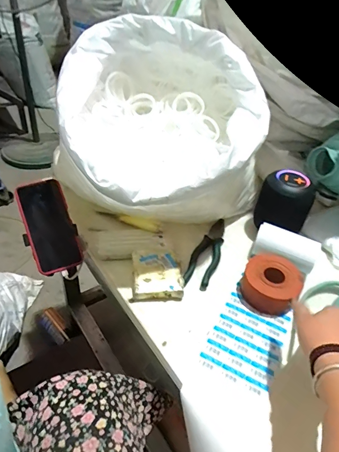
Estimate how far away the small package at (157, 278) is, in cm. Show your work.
Opposite edges: (133, 278), (183, 279)
Physical size parallel to the image plane ~ 8.9 cm
Size in pixels = sqrt((183 - 133)**2 + (279 - 278)**2) = 50 px
Focal length ~ 340 px
Distance = focal length * physical size / size in pixels = 340 * 8.9 / 50 = 60.5 cm
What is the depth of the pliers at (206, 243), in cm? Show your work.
Opposite edges: (224, 221), (199, 288)
Physical size parallel to the image plane ~ 14.1 cm
Size in pixels = sqrt((224 - 199)**2 + (288 - 221)**2) = 72 px
Distance = focal length * physical size / size in pixels = 340 * 14.1 / 72 = 66.6 cm
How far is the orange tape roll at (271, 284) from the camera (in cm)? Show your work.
Opposite edges: (239, 283), (303, 283)
Physical size parallel to the image plane ~ 11.3 cm
Size in pixels = 303 - 239 = 64 px
Distance = focal length * physical size / size in pixels = 340 * 11.3 / 64 = 60.0 cm
